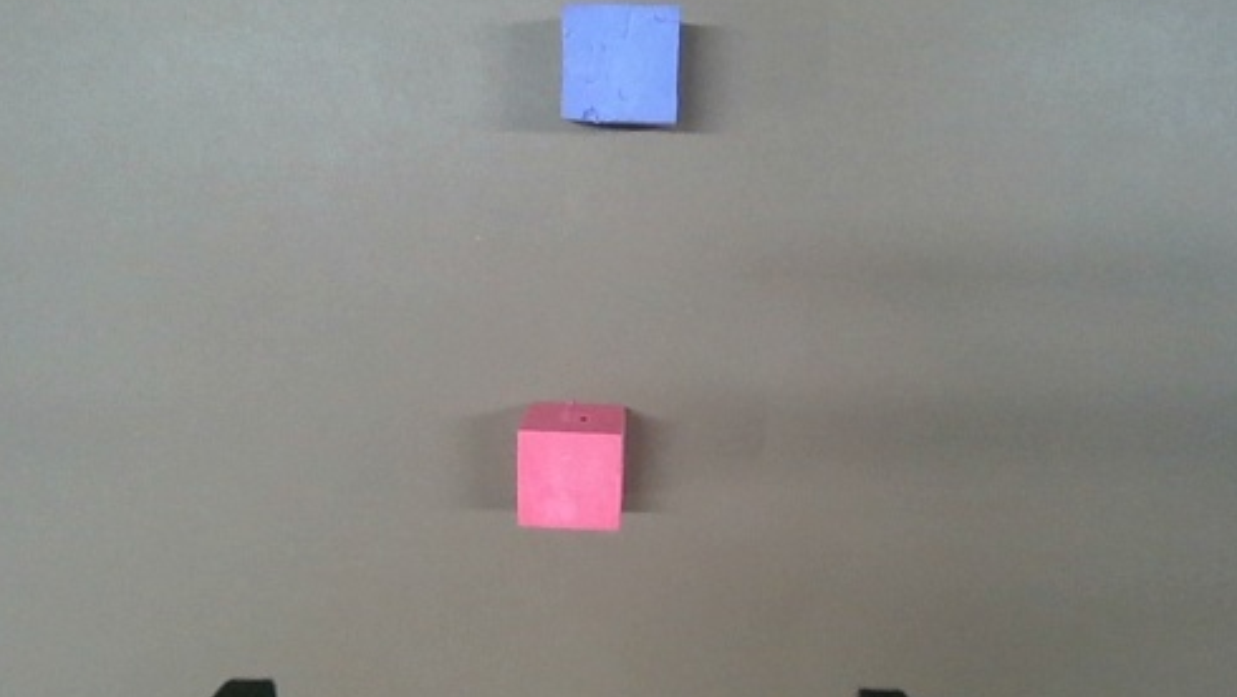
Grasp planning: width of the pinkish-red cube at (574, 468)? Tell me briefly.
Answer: The pinkish-red cube at (574, 468) has a width of 6.4 cm.
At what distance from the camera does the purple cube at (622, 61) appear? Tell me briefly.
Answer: The purple cube at (622, 61) sits 51.1 cm from the camera.
